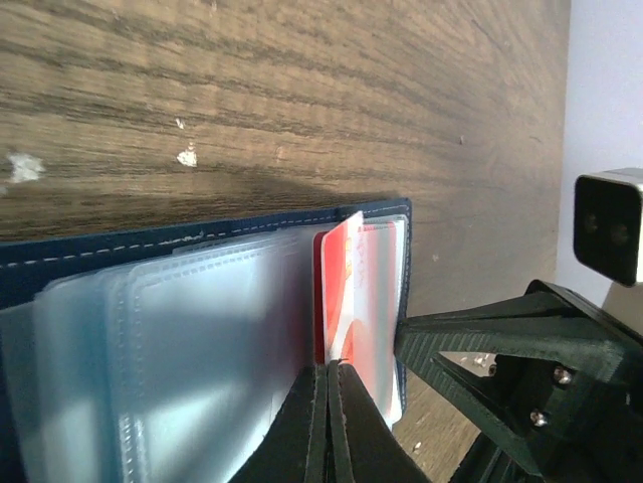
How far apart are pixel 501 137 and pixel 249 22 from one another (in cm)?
26.2

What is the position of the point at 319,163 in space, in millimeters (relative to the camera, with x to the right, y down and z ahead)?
(-2, -28, 133)

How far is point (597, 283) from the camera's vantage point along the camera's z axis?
60.1cm

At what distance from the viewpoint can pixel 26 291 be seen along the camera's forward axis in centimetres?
6.7

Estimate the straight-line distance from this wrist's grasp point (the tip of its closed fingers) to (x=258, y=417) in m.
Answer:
0.021

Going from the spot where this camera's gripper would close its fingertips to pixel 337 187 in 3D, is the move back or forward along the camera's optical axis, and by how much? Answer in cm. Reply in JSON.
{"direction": "forward", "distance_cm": 4.7}

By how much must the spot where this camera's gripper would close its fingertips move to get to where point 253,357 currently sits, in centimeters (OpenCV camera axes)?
(-1.9, -0.6, 0.4)

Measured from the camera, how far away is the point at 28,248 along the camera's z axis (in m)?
0.068

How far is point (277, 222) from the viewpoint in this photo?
11.8 centimetres

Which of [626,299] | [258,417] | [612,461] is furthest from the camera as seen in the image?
[626,299]

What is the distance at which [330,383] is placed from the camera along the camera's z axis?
0.081 meters

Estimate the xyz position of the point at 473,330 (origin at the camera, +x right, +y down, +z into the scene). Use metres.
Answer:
(0.060, 0.034, 0.158)

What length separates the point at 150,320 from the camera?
0.074 metres

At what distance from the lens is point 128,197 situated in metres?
0.083

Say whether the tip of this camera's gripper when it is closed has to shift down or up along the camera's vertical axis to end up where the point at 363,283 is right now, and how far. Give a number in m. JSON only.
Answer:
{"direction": "up", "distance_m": 0.021}

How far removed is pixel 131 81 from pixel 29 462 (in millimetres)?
72

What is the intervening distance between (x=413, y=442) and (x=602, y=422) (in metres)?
0.094

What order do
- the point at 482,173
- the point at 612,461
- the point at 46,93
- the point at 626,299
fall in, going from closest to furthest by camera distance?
the point at 46,93 → the point at 612,461 → the point at 626,299 → the point at 482,173

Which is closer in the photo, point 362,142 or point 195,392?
point 195,392

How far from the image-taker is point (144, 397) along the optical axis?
7.4 cm

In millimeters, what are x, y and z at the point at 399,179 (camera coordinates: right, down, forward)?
(34, -30, 179)

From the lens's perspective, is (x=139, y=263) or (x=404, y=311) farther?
(x=404, y=311)

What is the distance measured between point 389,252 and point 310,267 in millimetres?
49

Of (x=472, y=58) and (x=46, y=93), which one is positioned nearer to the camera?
(x=46, y=93)

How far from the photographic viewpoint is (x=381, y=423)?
2.57 inches

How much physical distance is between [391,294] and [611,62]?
2.109 feet
